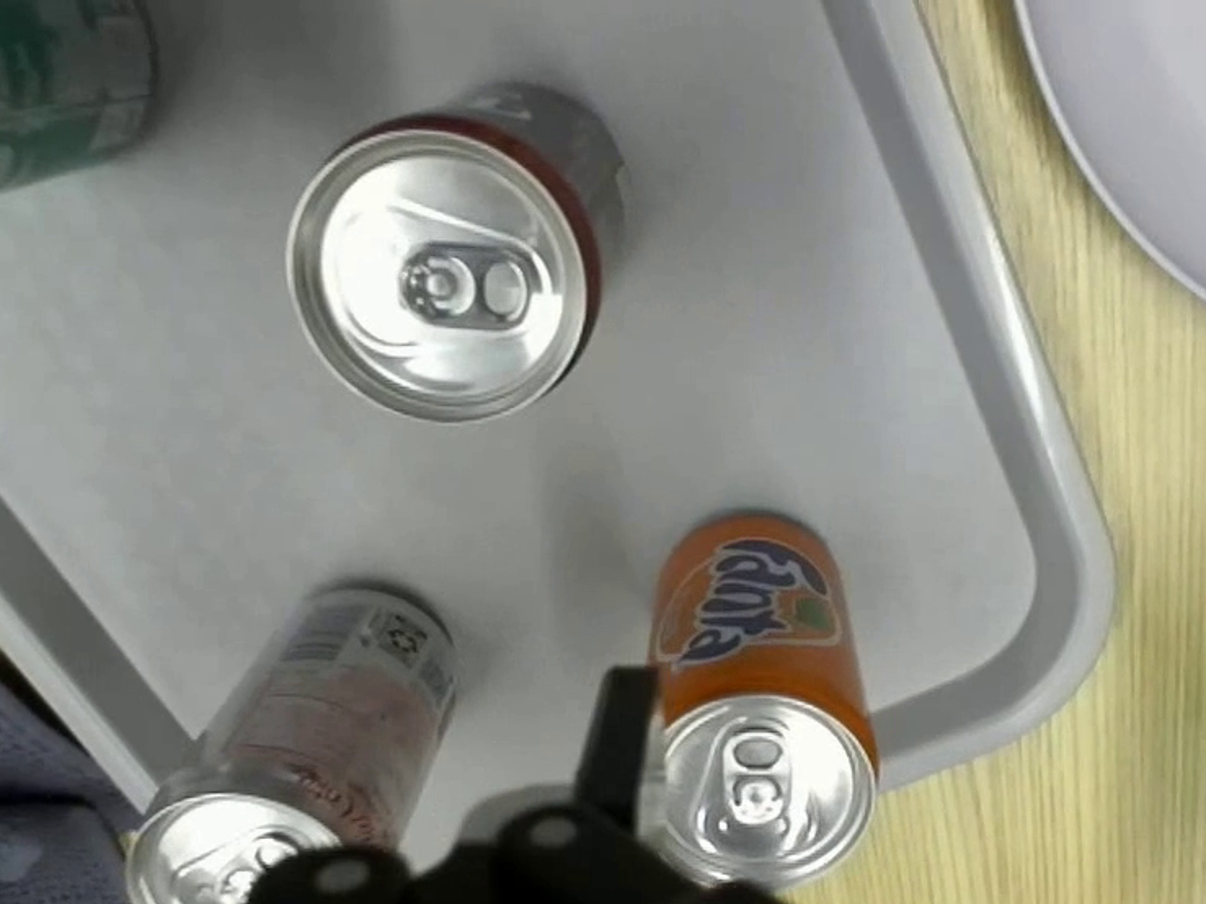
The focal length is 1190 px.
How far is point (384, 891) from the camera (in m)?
0.103
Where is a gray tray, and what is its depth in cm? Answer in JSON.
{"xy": [35, 348], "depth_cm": 32.5}
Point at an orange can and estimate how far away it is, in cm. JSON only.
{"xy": [767, 785], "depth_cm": 26.4}
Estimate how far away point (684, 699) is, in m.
0.264
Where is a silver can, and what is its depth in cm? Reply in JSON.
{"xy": [462, 209], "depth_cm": 20.6}
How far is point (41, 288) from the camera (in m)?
0.318
